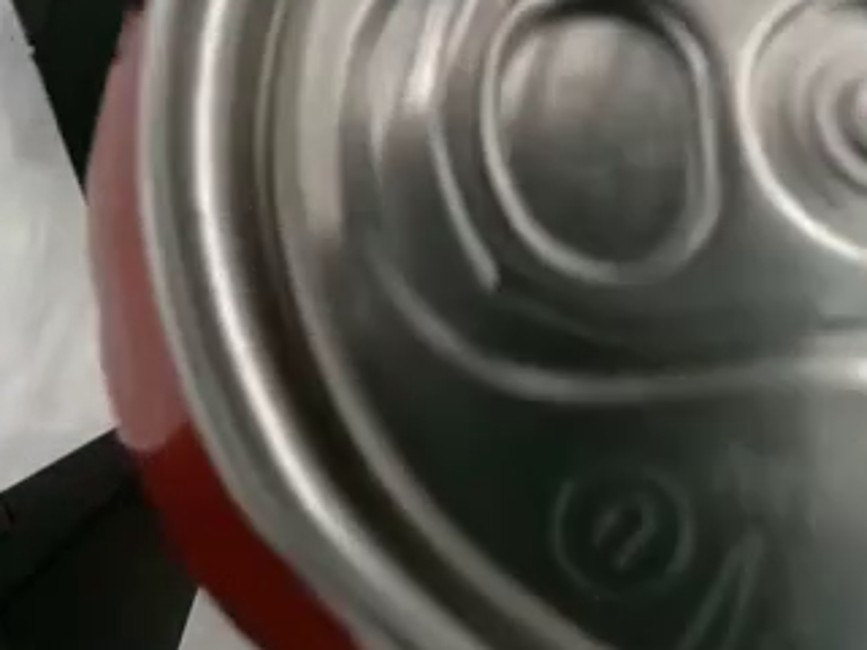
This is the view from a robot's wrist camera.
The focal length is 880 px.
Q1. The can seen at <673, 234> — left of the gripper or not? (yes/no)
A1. no

